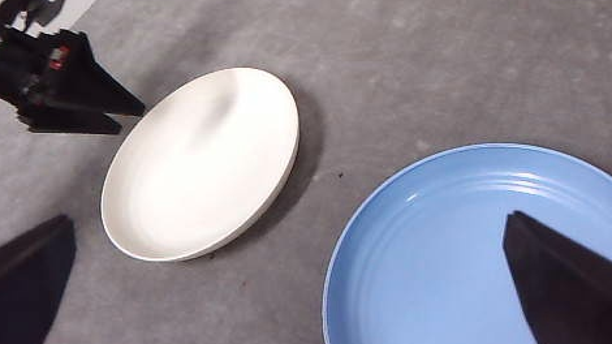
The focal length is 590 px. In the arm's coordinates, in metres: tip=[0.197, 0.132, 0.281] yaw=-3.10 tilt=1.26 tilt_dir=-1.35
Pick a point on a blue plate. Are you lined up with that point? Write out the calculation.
Blue plate: pixel (425, 326)
Spot straight below the gripper: below the image
Gap right in the image: about -0.039 m
Gap up in the image: about 0.100 m
Image right, in the arm's axes = (cos(yaw), sin(yaw)) = (cos(-3.10), sin(-3.10)) = (-0.999, -0.042)
Image up, in the arm's axes = (-sin(yaw), cos(yaw)) = (0.042, -0.999)
Move = gap right * image right + gap up * image up = -0.039 * (-0.999, -0.042) + 0.100 * (0.042, -0.999) = (0.043, -0.098) m
Target = tip + move = (0.197, 0.132) + (0.043, -0.098) = (0.240, 0.034) m
Length of the move = sqrt(0.043^2 + (-0.098)^2) = 0.107 m
Lined up (within 0.02 m)? 0.107 >= 0.02, so no
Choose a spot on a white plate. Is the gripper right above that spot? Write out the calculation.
White plate: pixel (198, 170)
Spot straight below the gripper: below the image
Gap right in the image: about -0.217 m
Gap up in the image: about 0.278 m
Image right, in the arm's axes = (cos(yaw), sin(yaw)) = (cos(-3.10), sin(-3.10)) = (-0.999, -0.042)
Image up, in the arm's axes = (-sin(yaw), cos(yaw)) = (0.042, -0.999)
Move = gap right * image right + gap up * image up = -0.217 * (-0.999, -0.042) + 0.278 * (0.042, -0.999) = (0.228, -0.269) m
Target = tip + move = (0.197, 0.132) + (0.228, -0.269) = (0.425, -0.137) m
Length of the move = sqrt(0.228^2 + (-0.269)^2) = 0.353 m
Lined up (within 0.02 m)? 0.353 >= 0.02, so no
